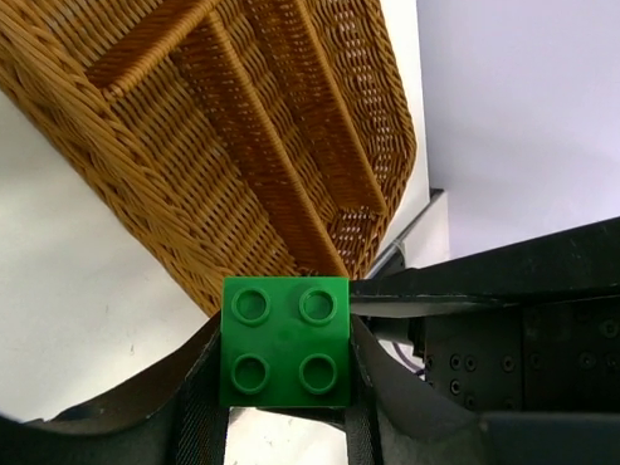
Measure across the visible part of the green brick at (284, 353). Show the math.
True size ≈ 3.2 cm
Endpoints: (284, 278), (284, 406)
Size in pixels = 406 - 278 = 128 px
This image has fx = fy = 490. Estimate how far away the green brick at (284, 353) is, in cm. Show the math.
Depth = focal length * true size / size in pixels = 490 * 3.2 / 128 = 12.2 cm
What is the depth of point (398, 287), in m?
0.163
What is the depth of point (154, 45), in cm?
24.5
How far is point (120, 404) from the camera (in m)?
0.080
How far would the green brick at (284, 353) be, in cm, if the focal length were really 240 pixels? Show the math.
Depth = focal length * true size / size in pixels = 240 * 3.2 / 128 = 6.0 cm
